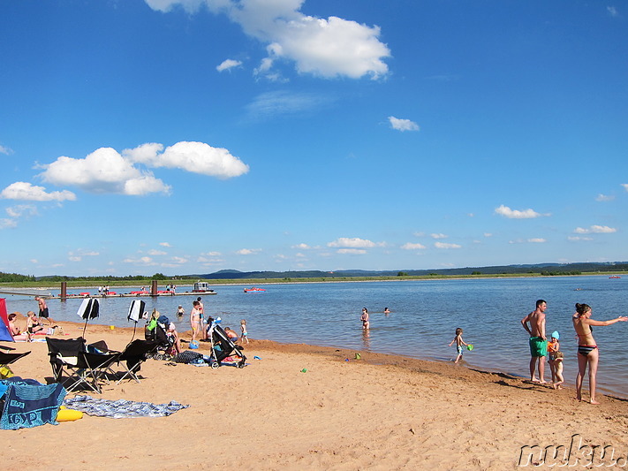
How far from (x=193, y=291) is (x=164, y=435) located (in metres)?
58.9

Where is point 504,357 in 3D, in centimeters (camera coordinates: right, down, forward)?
(561, 359, 1399)

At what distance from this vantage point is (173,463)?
5089 mm

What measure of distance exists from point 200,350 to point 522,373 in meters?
9.20

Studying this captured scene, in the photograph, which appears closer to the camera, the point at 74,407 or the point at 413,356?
the point at 74,407

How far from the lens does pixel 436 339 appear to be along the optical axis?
1775cm

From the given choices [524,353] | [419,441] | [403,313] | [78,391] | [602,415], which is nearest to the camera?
[419,441]

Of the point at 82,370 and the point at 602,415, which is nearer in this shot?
the point at 602,415

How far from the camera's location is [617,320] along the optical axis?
7.55m

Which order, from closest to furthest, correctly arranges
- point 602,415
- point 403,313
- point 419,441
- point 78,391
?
point 419,441
point 602,415
point 78,391
point 403,313

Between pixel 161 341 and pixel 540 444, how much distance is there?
7390 mm

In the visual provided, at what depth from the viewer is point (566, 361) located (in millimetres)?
12849

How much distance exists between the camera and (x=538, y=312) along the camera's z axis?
31.2 ft

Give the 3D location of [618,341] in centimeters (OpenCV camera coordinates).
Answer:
(1046, 365, 1624)

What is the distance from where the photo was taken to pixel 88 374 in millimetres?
8815

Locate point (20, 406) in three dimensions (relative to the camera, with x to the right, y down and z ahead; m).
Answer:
(-3.84, 2.24, 6.39)

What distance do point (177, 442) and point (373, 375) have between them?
5636 mm

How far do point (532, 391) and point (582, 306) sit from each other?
2.24m

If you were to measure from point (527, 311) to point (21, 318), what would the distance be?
30.4 m

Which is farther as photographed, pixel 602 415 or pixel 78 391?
pixel 78 391

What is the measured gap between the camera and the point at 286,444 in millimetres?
5820

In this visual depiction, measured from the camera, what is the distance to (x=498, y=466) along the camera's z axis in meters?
4.77

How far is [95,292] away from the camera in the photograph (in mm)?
76188
